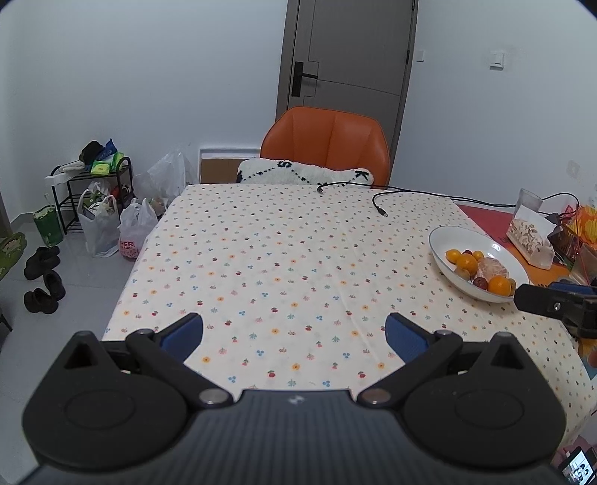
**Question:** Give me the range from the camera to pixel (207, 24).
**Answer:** 122.3 centimetres

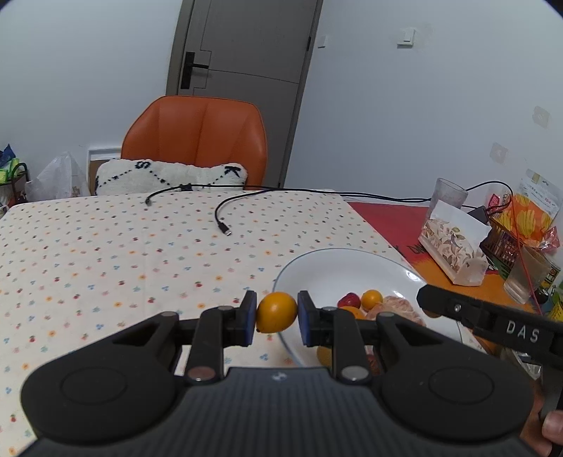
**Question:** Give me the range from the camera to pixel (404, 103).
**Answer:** 88.9 centimetres

